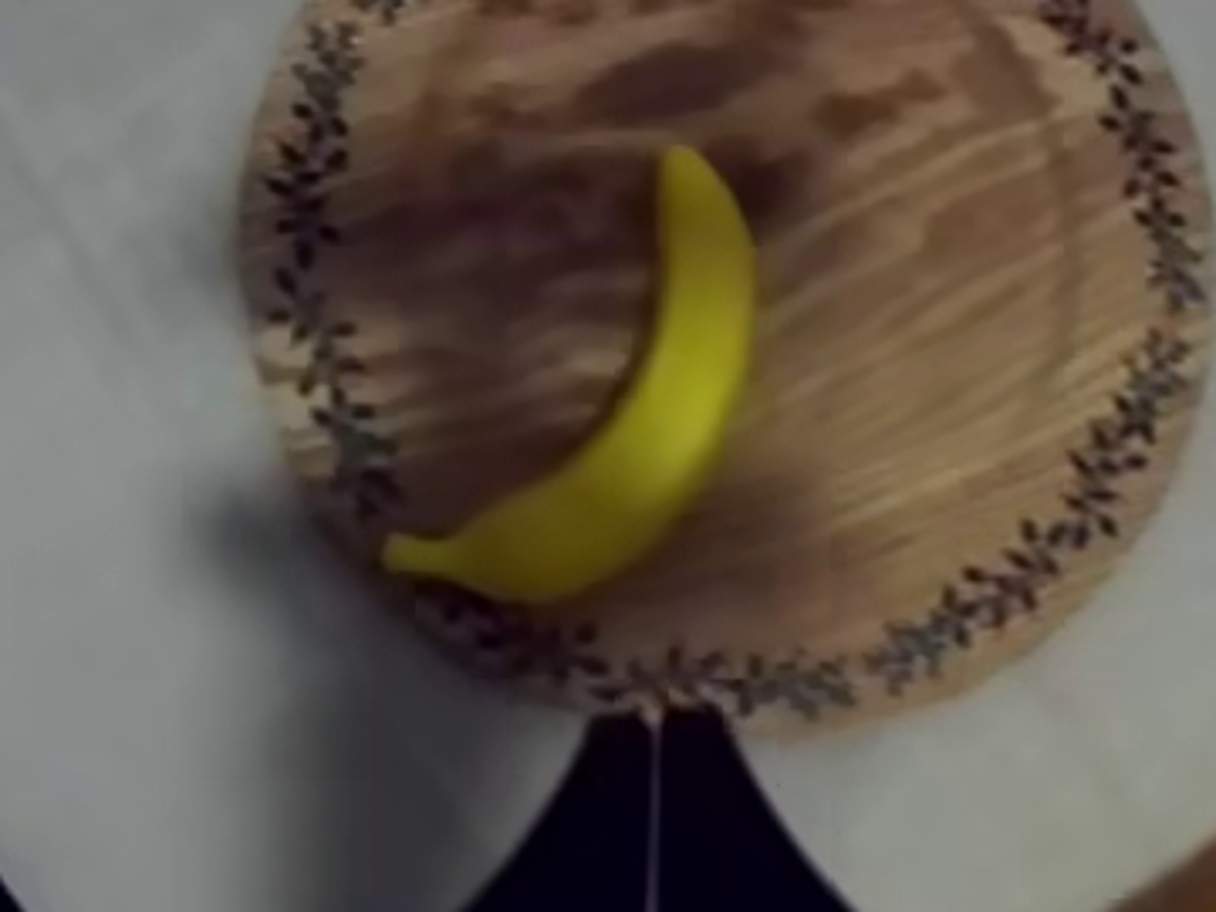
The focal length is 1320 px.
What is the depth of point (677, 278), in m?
0.36
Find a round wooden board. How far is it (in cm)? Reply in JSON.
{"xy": [805, 1], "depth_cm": 40.1}
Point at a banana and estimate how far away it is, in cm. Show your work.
Location: (579, 525)
Opposite edges: (487, 593), (748, 231)
Apparent span = √((748 - 487)² + (593 - 231)²) = 446 px
Actual span ≈ 12.4 cm
Depth = focal length · actual span / apparent span = 1320 · 12.4 / 446 = 36.7 cm
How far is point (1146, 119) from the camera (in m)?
0.40
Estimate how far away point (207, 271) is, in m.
0.37
